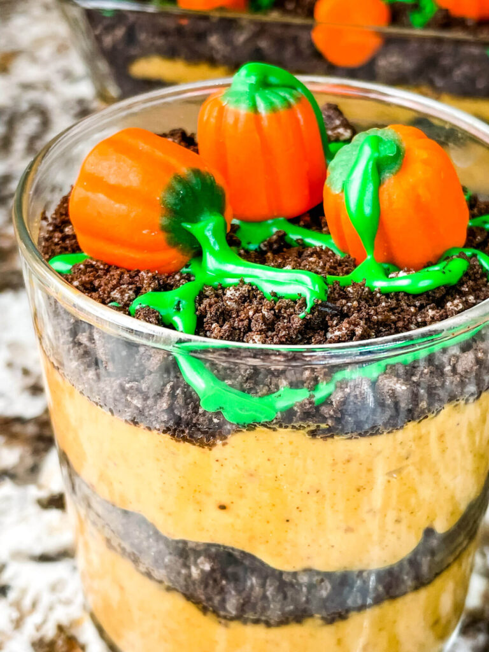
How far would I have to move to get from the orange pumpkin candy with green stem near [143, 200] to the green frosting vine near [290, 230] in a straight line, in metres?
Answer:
Roughly 0.027 metres in a straight line.
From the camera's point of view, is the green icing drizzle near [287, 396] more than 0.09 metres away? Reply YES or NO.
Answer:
YES
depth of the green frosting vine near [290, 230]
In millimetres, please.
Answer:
That's 190 millimetres.
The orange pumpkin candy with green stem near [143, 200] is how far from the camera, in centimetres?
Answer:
The depth is 17.4 centimetres.
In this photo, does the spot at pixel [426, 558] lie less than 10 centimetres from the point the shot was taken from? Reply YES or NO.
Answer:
NO
